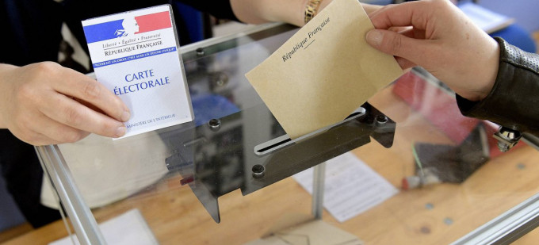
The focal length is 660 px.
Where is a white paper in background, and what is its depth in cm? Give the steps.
Position in the image: (349, 186)
Edge pixels: (293, 177), (398, 192)
Apparent span = sqrt((398 - 293)^2 + (192 - 177)^2) = 106 px
True span: about 22.0 cm
Distance = focal length * true span / apparent span = 660 * 22.0 / 106 = 137.0 cm
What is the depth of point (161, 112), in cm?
125.5
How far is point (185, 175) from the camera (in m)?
1.278
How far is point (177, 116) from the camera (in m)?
1.283
